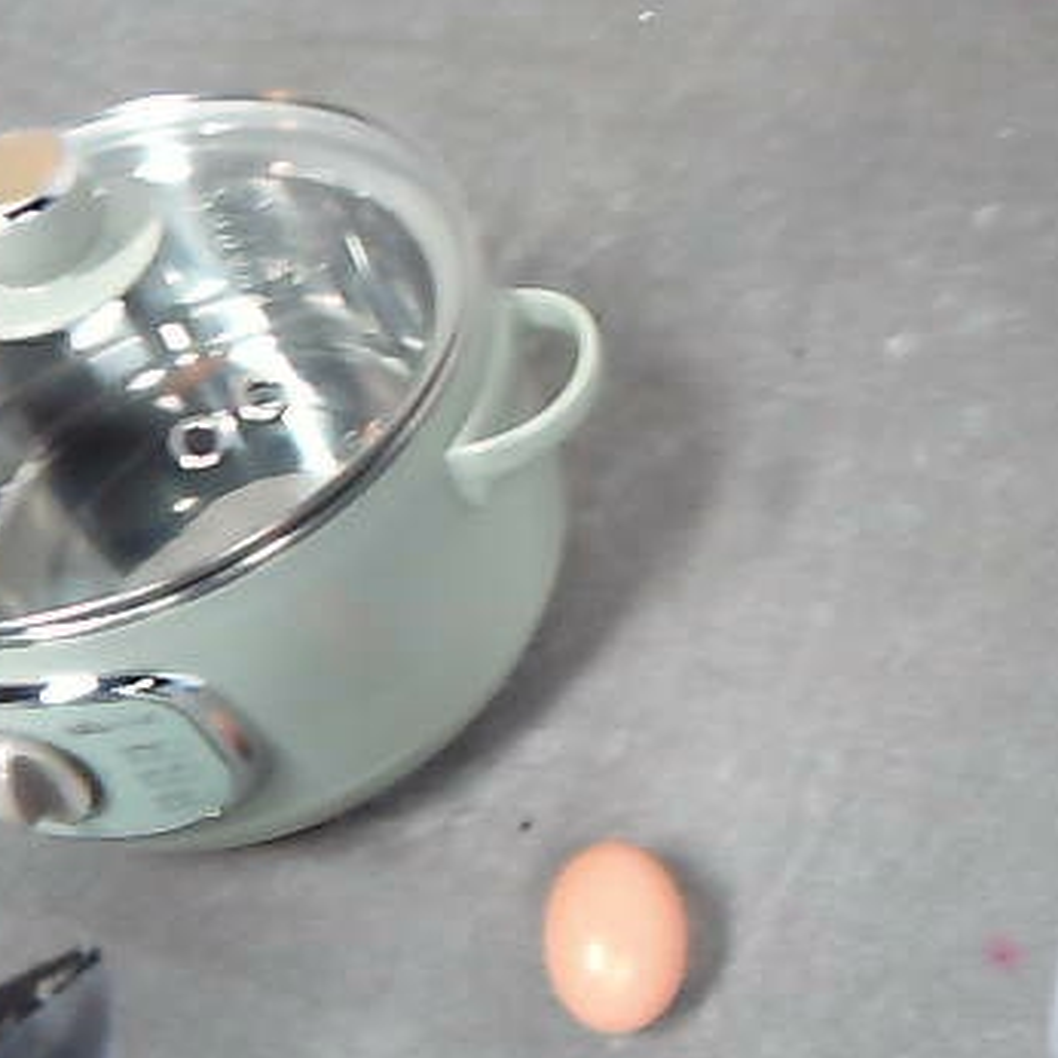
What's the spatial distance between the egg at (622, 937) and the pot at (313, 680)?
Approximately 11.7cm

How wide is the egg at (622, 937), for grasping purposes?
Approximately 4.4cm

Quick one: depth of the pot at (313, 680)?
Approximately 40.4cm

